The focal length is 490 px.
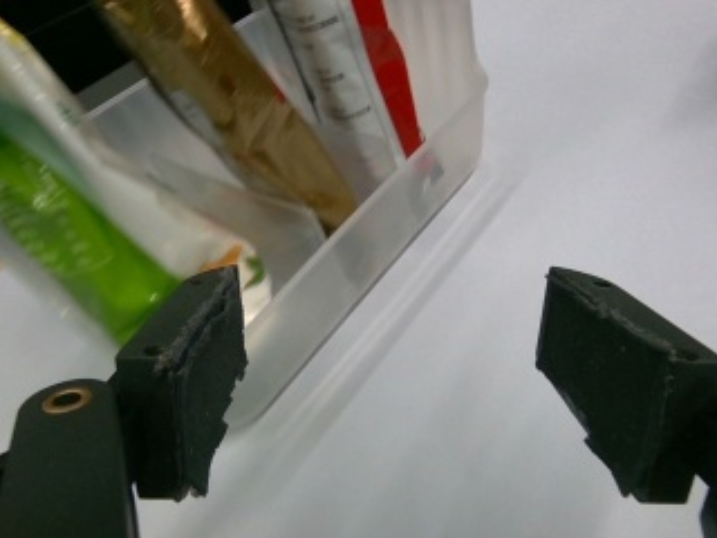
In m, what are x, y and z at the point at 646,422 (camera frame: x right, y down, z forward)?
(0.043, 0.023, 0.072)

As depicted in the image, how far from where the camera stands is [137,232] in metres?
0.163

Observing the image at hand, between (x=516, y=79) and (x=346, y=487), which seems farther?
(x=516, y=79)

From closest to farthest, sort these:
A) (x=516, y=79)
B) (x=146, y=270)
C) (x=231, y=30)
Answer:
(x=231, y=30) < (x=146, y=270) < (x=516, y=79)

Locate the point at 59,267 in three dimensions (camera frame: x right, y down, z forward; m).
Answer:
(-0.106, 0.000, 0.170)

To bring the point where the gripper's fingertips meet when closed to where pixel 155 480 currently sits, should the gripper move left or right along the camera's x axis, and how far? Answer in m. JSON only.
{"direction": "left", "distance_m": 0.037}

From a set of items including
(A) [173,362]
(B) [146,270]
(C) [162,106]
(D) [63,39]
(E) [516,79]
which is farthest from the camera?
(D) [63,39]

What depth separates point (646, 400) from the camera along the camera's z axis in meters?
0.072

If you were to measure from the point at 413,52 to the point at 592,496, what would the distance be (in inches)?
9.22

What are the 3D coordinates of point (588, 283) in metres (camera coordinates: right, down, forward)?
(0.043, 0.003, 0.092)

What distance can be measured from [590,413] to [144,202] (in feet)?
0.471

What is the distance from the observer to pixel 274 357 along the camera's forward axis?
0.631 feet

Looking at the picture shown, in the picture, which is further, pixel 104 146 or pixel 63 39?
pixel 63 39

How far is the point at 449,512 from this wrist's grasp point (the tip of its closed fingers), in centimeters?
9.3

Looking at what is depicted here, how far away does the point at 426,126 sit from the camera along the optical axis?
0.991 feet

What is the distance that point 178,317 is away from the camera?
80 millimetres

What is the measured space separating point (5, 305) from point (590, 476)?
0.332 m

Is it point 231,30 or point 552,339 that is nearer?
point 552,339

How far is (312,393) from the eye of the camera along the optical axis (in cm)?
20.8

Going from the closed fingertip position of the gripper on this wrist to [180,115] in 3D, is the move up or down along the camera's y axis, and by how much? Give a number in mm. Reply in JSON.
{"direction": "up", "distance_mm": 59}

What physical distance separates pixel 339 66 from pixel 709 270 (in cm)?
17.6

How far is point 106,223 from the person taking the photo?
0.542ft

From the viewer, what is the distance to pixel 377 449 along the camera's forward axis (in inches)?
7.26

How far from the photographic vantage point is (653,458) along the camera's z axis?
0.072m

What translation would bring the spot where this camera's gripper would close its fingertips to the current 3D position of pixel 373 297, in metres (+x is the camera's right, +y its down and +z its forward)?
(0.000, 0.006, 0.123)

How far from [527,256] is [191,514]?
0.596ft

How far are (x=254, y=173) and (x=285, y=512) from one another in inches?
4.88
